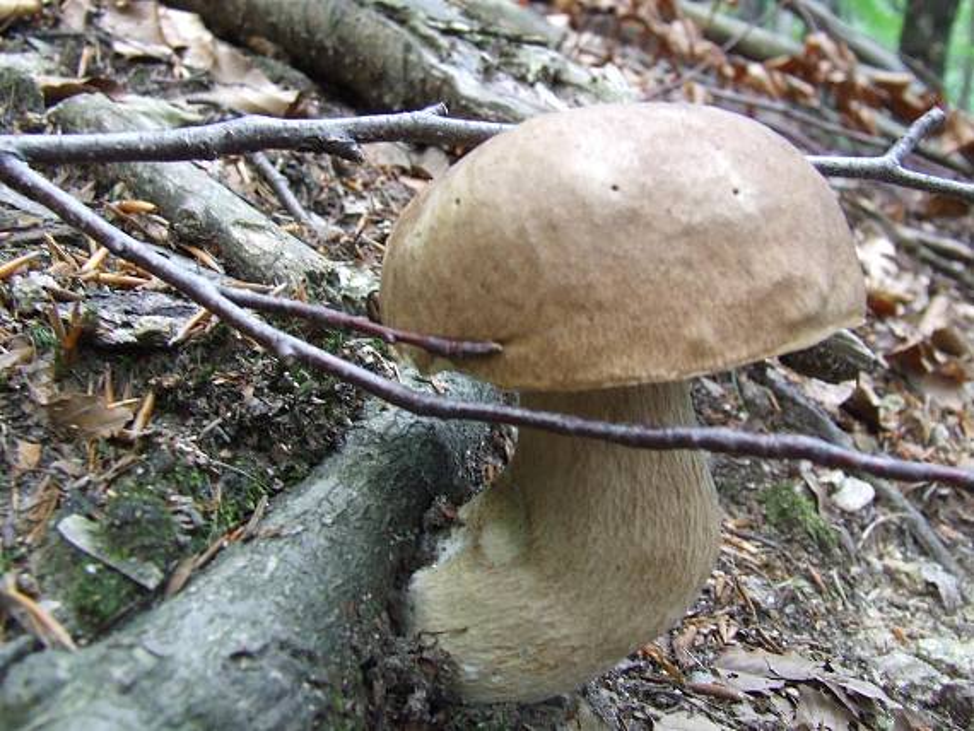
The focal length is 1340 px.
Prompt: How much jaw opening does the mushroom at x=612, y=345 require? Answer in metres.
Response: 0.095 m wide.

Prompt: depth of the thin branch at x=383, y=132
Answer in metres.
Response: The depth is 0.336 m.

Prompt: Quick one: depth of the mushroom at x=612, y=345? Answer in metres.
Response: 0.253 m.

Prompt: Tell me: the mushroom stem at x=571, y=554 or the mossy log at x=207, y=200, which is nearer the camera?
Response: It's the mushroom stem.

Prompt: With the gripper opened to 0.035 m, will the mushroom stem at x=571, y=554 fit between the fingers? Reply YES or NO.
Response: NO.

Prompt: Determine the length of the mushroom stem at x=571, y=554. Answer in metres.
Response: It measures roughly 0.081 m.

